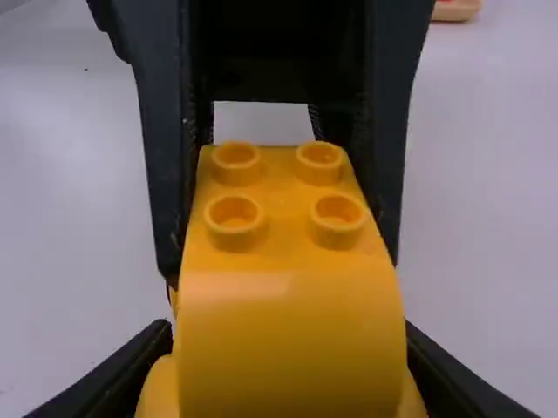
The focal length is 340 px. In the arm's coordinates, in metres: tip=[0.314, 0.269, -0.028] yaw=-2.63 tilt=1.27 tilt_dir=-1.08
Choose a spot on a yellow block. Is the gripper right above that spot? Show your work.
Yellow block: pixel (291, 326)
Going straight down, the gripper lands at: (282, 338)
Offset right in the picture ≈ -0.001 m
Offset up in the picture ≈ -0.020 m (as if seen from straight overhead; perspective puts the point's pixel above the landing spot)
Picture right, in the arm's axes = (cos(yaw), sin(yaw)) = (cos(-2.63), sin(-2.63)) = (-0.872, -0.490)
Picture up, in the arm's axes = (-sin(yaw), cos(yaw)) = (0.490, -0.872)
Move = offset right * picture right + offset up * picture up = -0.001 * (-0.872, -0.490) + (-0.020) * (0.490, -0.872) = (-0.009, 0.018) m
Goal = tip + move = (0.314, 0.269) + (-0.009, 0.018) = (0.305, 0.287) m
Distance to move = sqrt((-0.009)^2 + 0.018^2) = 0.02012 m
Lined up (within 0.02 m)? 0.02012 >= 0.02, so no
